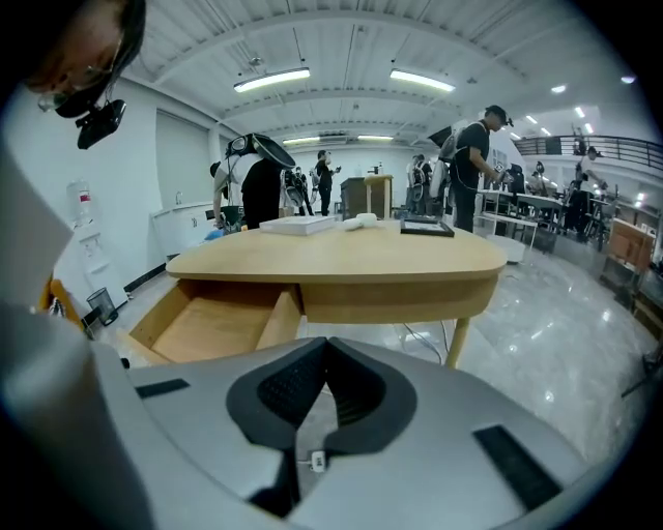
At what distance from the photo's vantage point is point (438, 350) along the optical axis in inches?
19.95

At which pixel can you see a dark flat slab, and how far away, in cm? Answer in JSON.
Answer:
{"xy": [427, 229], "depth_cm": 40.4}

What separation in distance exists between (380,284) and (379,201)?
58.58 inches

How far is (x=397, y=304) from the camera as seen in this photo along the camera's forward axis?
264 millimetres

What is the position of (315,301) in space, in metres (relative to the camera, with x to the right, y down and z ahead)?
(-0.025, 0.076, 0.287)

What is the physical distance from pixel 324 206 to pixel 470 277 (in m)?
3.400

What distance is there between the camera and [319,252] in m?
0.322

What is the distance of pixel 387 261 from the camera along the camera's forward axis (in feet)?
0.834

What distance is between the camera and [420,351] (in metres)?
0.528

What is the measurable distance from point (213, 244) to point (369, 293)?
0.565 m

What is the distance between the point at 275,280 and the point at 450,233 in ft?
1.480

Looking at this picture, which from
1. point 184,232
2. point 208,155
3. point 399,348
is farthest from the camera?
point 208,155

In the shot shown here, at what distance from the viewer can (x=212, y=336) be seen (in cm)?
25.2

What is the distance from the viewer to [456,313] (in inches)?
9.99

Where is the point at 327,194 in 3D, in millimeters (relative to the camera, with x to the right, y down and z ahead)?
(-25, -1458, 3241)

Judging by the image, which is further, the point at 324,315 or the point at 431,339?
the point at 431,339

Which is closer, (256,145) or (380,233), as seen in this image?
(380,233)

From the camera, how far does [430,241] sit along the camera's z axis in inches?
13.36
